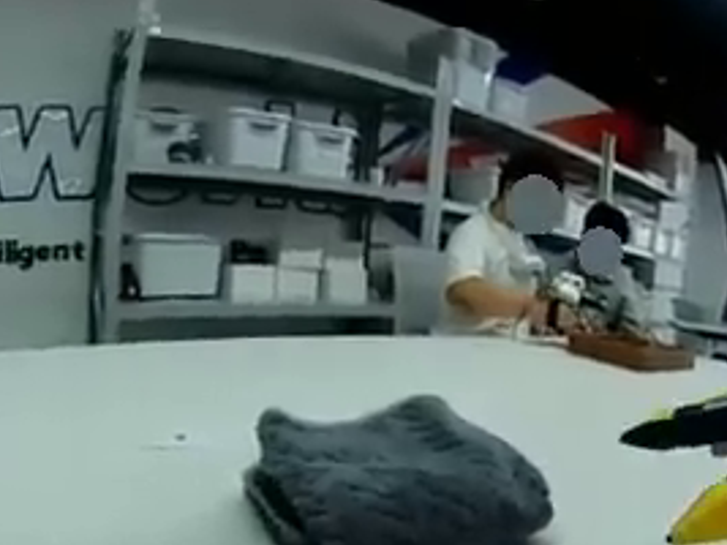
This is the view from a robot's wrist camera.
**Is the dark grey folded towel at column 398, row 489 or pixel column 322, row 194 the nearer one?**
The nearer one is the dark grey folded towel at column 398, row 489.

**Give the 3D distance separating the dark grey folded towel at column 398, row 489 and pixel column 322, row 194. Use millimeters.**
Best guess: 2917 millimeters.

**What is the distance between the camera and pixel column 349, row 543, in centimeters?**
It's roughly 30.2 centimeters from the lens.

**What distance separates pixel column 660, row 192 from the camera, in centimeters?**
That's 441.1 centimeters.

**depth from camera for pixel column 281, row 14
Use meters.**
I'd say 3.028 meters.

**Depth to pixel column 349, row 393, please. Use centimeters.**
Approximately 80.3 centimeters.

